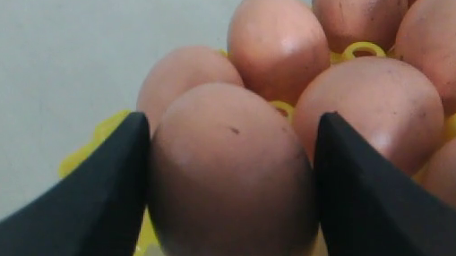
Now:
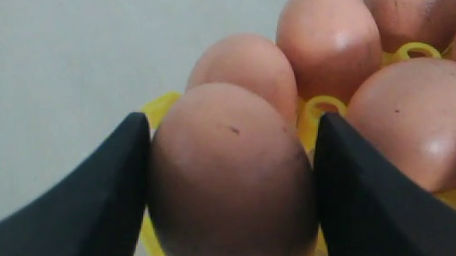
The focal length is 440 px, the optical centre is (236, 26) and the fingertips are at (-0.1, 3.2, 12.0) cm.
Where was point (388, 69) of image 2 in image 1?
[330, 71]
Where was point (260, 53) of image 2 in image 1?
[209, 63]
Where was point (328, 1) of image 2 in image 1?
[273, 7]
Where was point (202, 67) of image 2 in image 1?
[153, 81]
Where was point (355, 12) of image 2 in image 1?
[300, 17]
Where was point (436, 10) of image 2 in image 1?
[379, 9]
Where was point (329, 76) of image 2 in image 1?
[278, 81]
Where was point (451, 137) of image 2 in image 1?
[388, 133]
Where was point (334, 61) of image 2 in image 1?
[282, 66]
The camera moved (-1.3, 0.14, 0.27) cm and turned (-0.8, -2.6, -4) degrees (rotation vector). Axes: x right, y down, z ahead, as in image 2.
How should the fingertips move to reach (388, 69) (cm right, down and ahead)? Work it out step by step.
In image 1: (330, 71)
Lens distortion: small
Without the rotation = (330, 71) rotated by (0.8, 2.6, 4) degrees = (348, 72)
Disparity in x = 348 - 388 = -40 px
Pixels from centre = 348 - 236 = 112 px
Depth = (focal length * move right - pixels from centre * move ahead) / disparity = (440 * (-1.3) - 112 * 0.27) / (-40) = (-572 - 30.24) / (-40) = -602.24 / (-40) = 15.1 cm
Right of the camera = (x - centre x) * depth / focal length = (388 - 236) * 15.1 / 440 = 5.2 cm
Down from the camera = (y - centre y) * depth / focal length = (69 - 26) * 15.1 / 440 = 1.5 cm
From the fingertips = (right, down, depth) - fingertips = (5.2, 1.5, 15.1) - (-0.1, 3.2, 12.0) = (5.3, -1.7, 3.1) cm
Would the fingertips close on that exact spot? no
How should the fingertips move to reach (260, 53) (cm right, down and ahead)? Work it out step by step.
In image 1: (209, 63)
Lens distortion: small
Without the rotation = (209, 63) rotated by (0.8, 2.6, 4) degrees = (227, 55)
Disparity in x = 227 - 260 = -33 px
Pixels from centre = 227 - 236 = -9 px
Depth = (focal length * move right - pixels from centre * move ahead) / disparity = (440 * (-1.3) - (-9) * 0.27) / (-33) = (-572 - (-2.43)) / (-33) = -569.57 / (-33) = 17.3 cm
Right of the camera = (x - centre x) * depth / focal length = (260 - 236) * 17.3 / 440 = 0.9 cm
Down from the camera = (y - centre y) * depth / focal length = (53 - 26) * 17.3 / 440 = 1.1 cm
From the fingertips = (right, down, depth) - fingertips = (0.9, 1.1, 17.3) - (-0.1, 3.2, 12.0) = (1.0, -2.1, 5.3) cm
Would the fingertips close on that exact spot? no
